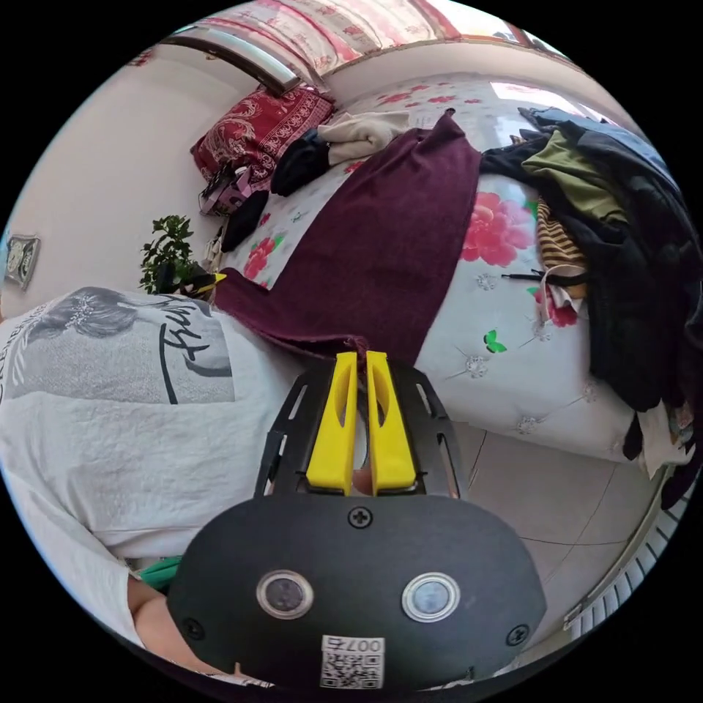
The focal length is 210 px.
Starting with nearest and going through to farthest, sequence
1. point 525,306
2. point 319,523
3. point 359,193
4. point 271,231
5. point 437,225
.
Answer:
point 319,523 < point 525,306 < point 437,225 < point 359,193 < point 271,231

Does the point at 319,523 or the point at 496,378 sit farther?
the point at 496,378

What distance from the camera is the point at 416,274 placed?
33.5cm

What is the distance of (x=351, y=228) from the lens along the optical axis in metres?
0.430

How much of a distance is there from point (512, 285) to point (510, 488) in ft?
3.114

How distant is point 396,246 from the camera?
36.2 cm

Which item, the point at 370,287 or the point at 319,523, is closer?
the point at 319,523

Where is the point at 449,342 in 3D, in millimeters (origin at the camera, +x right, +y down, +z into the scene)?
(149, -26, 291)

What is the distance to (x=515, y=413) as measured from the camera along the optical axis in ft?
0.747

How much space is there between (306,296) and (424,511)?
46.3 centimetres

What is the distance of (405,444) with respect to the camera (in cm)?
6.9

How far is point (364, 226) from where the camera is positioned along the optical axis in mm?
413

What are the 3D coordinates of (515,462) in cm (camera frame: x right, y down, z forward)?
(74.7, 47.0, 69.0)

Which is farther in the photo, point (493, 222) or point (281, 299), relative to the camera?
point (281, 299)

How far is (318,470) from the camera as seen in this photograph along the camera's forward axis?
0.204ft

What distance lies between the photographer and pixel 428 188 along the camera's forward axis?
35.9 cm

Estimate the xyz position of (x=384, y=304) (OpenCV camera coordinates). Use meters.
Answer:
(0.057, -0.096, 0.353)

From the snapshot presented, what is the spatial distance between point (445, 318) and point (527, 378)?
0.502 feet

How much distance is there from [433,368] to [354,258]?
0.277 metres

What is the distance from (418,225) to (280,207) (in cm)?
72.0

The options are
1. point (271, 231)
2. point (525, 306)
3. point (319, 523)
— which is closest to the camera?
point (319, 523)

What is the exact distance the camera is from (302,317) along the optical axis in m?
0.437

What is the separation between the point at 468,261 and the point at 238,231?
1.038 meters
